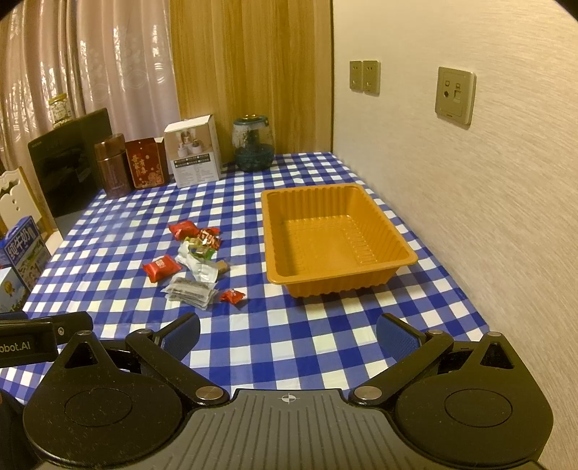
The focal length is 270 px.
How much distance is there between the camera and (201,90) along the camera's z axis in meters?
0.709

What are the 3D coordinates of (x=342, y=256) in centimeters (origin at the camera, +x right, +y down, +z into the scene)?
(9.7, 1.3, 46.9)

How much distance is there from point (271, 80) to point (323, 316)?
28.79 inches

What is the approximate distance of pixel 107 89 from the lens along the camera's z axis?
47.65 inches

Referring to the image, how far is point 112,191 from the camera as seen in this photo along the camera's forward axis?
71.8cm

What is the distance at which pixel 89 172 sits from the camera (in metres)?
0.840

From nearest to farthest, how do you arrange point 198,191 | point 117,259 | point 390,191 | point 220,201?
point 117,259 → point 390,191 → point 220,201 → point 198,191

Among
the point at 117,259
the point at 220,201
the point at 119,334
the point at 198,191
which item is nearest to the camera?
the point at 119,334

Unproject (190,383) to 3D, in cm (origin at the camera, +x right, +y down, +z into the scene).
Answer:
(-2.5, 3.4, 6.0)

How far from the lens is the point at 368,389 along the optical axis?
5.8 centimetres

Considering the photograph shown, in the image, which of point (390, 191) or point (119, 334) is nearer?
point (119, 334)

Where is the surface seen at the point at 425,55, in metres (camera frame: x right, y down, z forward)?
(0.245, -0.342, 0.339)

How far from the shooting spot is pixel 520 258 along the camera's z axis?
10.11 inches

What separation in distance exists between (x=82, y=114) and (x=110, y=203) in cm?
116.0

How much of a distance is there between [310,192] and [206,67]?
21.38 inches

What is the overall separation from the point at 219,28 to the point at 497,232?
2.846ft

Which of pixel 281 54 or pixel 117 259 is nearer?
pixel 117 259

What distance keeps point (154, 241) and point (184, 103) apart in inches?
18.84

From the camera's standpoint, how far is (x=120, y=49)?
3.501 ft

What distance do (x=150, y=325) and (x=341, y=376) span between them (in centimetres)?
28.5

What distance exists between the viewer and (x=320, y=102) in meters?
0.806

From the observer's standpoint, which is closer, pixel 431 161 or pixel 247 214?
pixel 431 161

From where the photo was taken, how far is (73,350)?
60 millimetres
